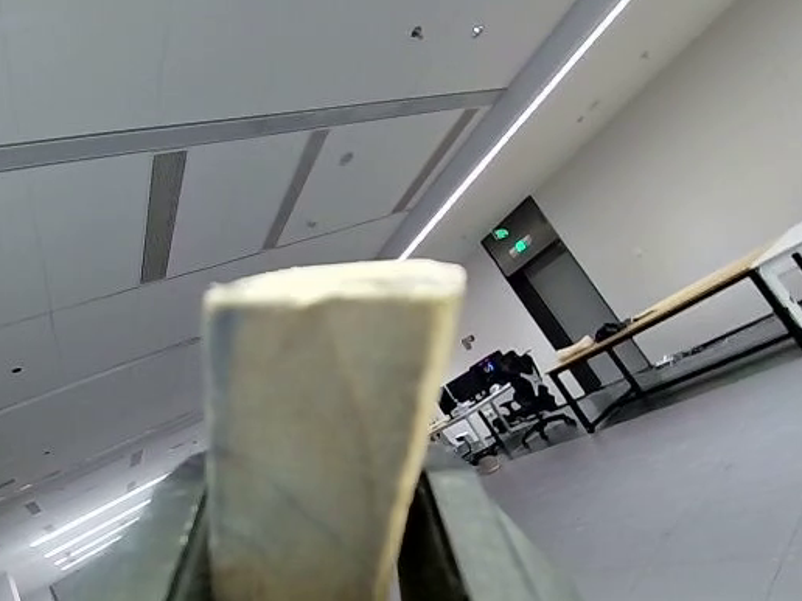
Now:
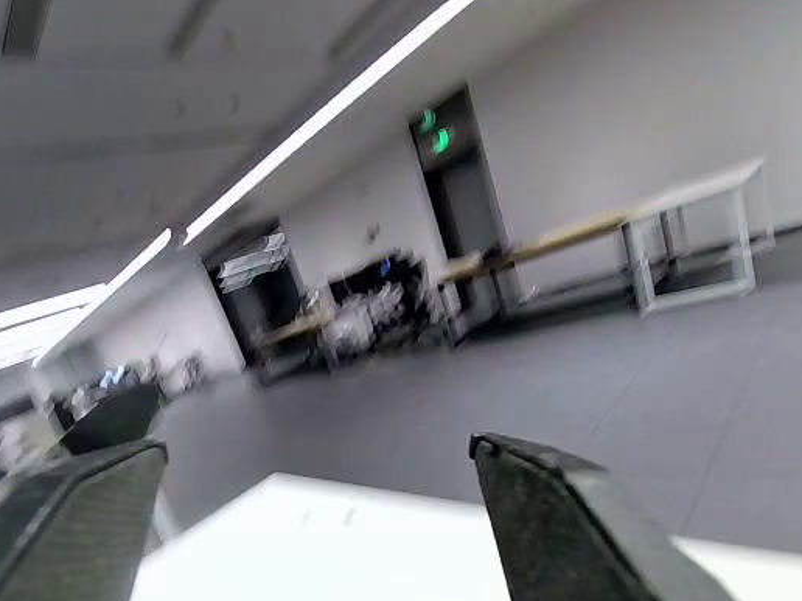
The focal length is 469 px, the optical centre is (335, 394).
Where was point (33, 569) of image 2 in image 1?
on the gripper
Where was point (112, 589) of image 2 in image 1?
on the gripper
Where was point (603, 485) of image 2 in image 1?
on the gripper
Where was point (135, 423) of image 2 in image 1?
out of view
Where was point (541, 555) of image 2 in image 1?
on the gripper
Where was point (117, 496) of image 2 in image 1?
on the gripper
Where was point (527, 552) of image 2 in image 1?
on the gripper
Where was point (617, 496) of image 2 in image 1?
on the gripper
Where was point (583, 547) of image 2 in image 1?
on the gripper
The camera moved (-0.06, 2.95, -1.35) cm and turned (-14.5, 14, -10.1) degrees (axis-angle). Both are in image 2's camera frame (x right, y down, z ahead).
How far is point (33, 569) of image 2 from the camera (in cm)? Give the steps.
In image 1: it moves with the camera, so can't triangulate
Depth by eye ≈ 5.7 cm
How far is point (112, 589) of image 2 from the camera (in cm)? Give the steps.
In image 1: it moves with the camera, so can't triangulate
Depth by eye ≈ 7.5 cm
